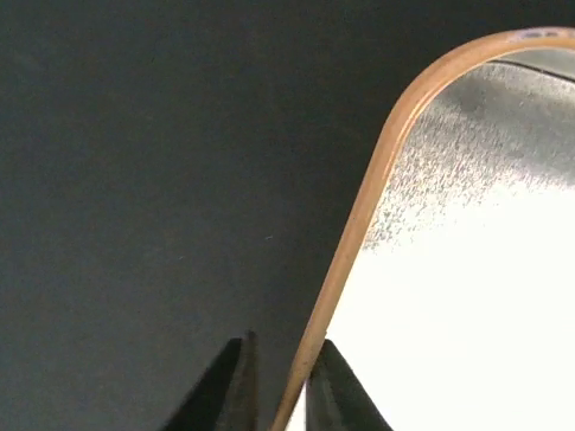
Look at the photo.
From the camera's viewpoint, the farther of the point at (x=541, y=18) and the point at (x=40, y=352) is the point at (x=40, y=352).
From the viewpoint of this photo, the point at (x=452, y=88) is 0.107 m away.
As for the point at (x=229, y=360) and the point at (x=161, y=105), the farther away is the point at (x=161, y=105).
Looking through the camera, the point at (x=540, y=371) is about 0.120 m away.
The actual distance between the point at (x=161, y=105) and the point at (x=541, y=18) is close to 0.099 m.
